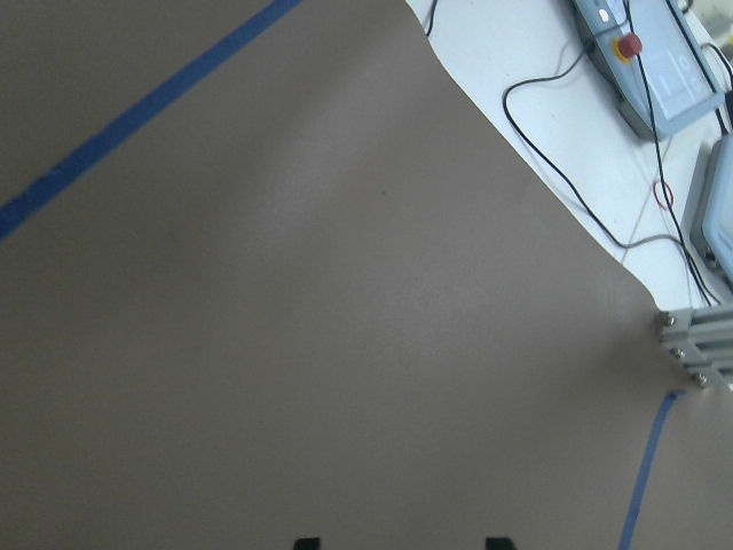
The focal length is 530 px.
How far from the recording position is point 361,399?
28.7 cm

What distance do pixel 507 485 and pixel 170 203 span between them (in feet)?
0.826

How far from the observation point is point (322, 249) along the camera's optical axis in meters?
0.297

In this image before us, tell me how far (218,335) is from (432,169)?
17.9 centimetres

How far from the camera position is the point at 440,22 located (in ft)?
1.800

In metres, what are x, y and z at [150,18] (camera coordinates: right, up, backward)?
(-0.112, 0.135, -0.276)

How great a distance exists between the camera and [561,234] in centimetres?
40.2

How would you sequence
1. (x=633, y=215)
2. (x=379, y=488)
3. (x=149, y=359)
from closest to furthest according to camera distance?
(x=149, y=359), (x=379, y=488), (x=633, y=215)

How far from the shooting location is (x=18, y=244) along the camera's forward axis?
224 mm

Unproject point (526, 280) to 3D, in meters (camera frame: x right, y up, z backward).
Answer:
(0.111, -0.001, -0.373)

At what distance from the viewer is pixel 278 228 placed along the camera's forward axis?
0.939 ft

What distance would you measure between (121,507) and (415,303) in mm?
183

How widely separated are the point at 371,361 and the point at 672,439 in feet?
0.899

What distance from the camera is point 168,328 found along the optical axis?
9.70 inches

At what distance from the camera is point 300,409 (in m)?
0.269

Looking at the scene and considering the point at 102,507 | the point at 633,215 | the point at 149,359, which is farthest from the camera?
the point at 633,215

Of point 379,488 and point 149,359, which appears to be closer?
point 149,359

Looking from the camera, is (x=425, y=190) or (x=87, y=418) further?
(x=425, y=190)

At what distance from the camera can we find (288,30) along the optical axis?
318 mm

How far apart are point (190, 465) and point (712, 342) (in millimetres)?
376

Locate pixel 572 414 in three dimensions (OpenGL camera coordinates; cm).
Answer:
(14.0, -9.3, -36.4)

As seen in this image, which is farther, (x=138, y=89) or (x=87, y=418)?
(x=138, y=89)

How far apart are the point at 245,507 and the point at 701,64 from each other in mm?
851
